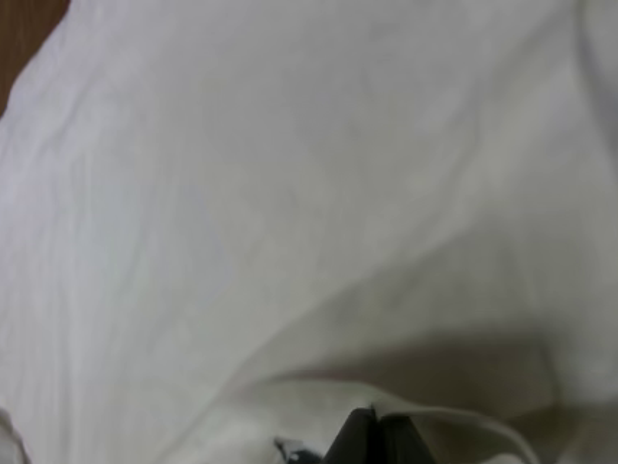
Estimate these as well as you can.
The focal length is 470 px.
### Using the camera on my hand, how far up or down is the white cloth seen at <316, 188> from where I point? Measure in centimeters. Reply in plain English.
The tool-frame vertical offset from the gripper line to the white cloth seen at <316, 188> comes out to 3 cm up.

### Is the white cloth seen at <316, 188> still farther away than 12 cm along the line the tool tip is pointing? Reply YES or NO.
NO

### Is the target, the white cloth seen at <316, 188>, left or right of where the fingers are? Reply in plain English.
The white cloth seen at <316, 188> lies to the gripper's left.

